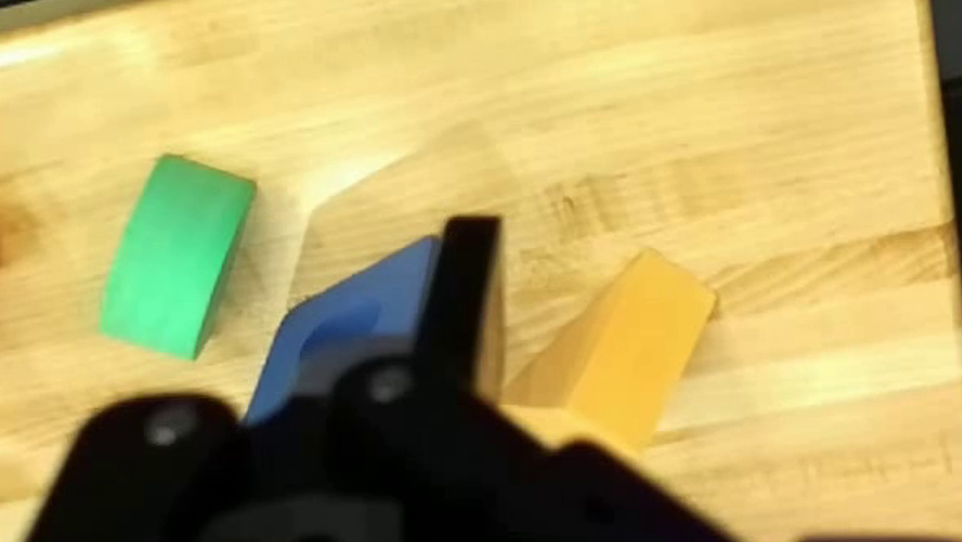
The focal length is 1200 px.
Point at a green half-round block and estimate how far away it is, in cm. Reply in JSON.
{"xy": [189, 209], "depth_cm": 43.9}
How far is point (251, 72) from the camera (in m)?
0.438
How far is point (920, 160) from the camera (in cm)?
46.0
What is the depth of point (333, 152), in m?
0.453
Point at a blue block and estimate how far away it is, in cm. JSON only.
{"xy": [370, 307], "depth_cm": 44.9}
